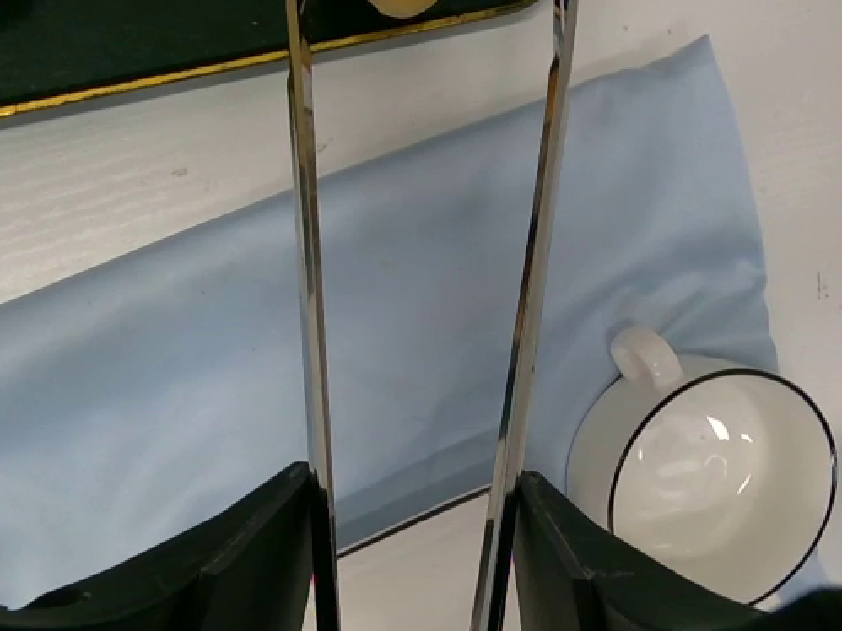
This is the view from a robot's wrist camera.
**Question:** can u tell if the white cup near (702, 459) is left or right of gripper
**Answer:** Right, judging by the image.

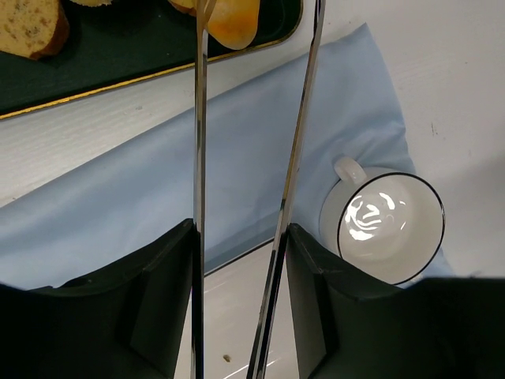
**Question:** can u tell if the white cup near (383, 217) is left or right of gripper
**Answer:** Right, judging by the image.

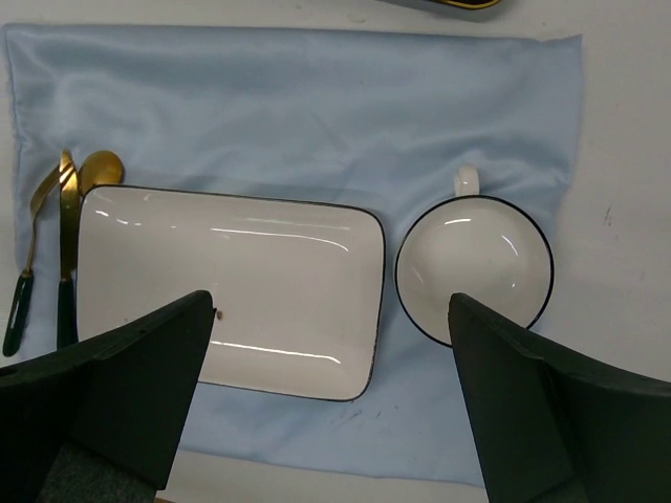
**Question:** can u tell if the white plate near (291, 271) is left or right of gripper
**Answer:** Left, judging by the image.

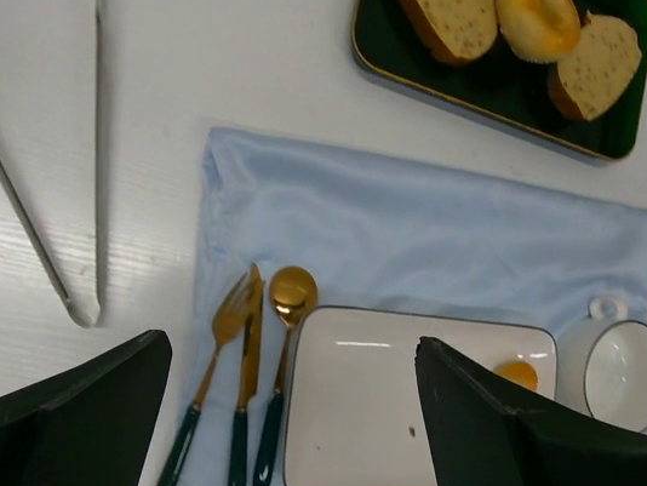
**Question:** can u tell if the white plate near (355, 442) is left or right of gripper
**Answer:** Right, judging by the image.

